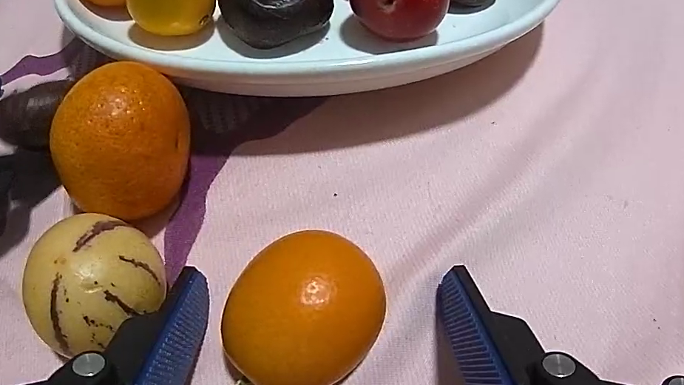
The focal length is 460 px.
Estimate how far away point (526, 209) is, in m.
0.138
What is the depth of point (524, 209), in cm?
13.8
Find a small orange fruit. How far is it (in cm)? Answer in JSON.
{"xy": [304, 315], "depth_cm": 9.2}
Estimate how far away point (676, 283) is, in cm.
11.4
